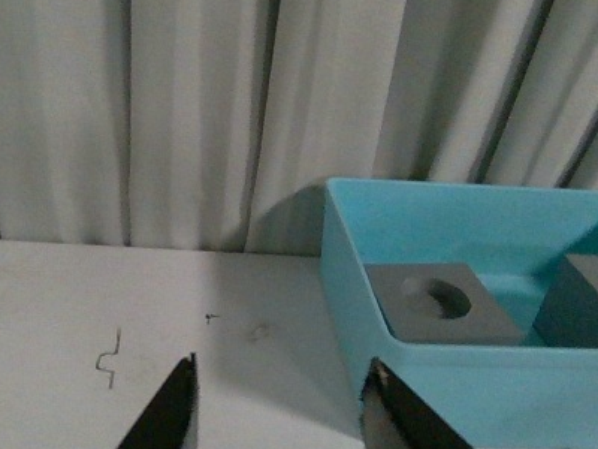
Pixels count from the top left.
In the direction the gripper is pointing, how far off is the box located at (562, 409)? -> Approximately 8.3 in
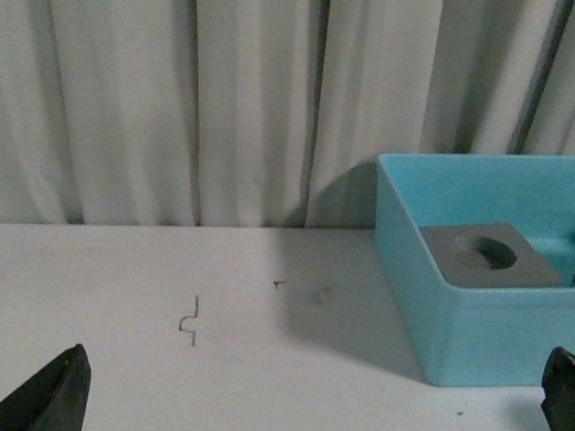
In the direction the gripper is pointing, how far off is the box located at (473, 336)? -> Approximately 9.4 in
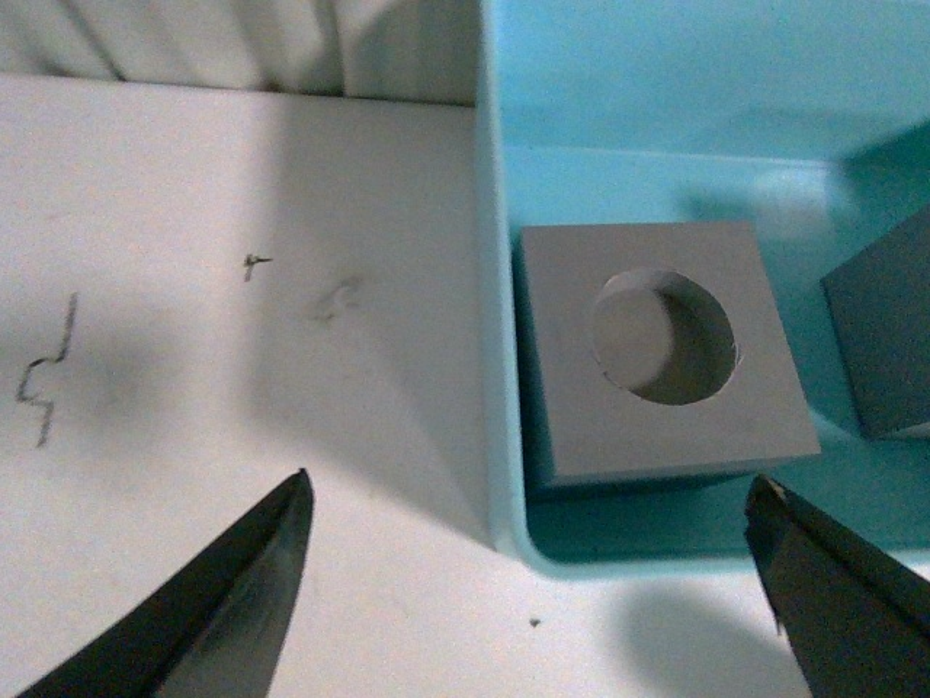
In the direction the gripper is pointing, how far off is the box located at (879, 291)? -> Approximately 6.8 in
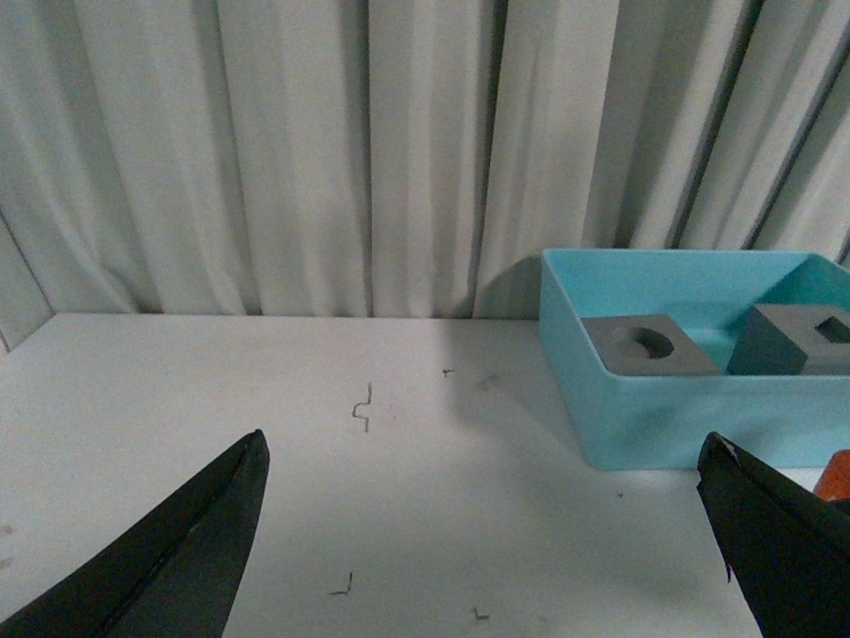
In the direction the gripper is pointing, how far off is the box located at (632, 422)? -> Approximately 9.3 in
